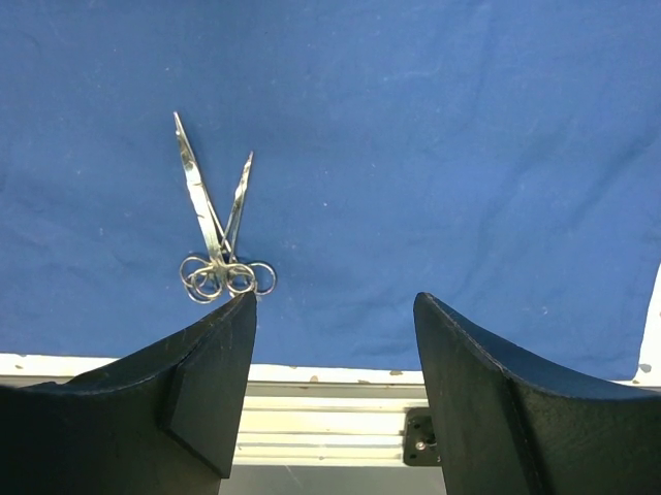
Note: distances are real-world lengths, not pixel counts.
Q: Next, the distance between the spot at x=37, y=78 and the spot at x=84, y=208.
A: 9.6cm
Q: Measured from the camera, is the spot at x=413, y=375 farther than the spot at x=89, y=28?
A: yes
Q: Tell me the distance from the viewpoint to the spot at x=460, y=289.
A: 34.7cm
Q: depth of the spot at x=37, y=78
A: 28.5cm
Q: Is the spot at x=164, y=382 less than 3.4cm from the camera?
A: no
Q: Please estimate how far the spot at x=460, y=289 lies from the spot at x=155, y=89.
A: 28.4cm
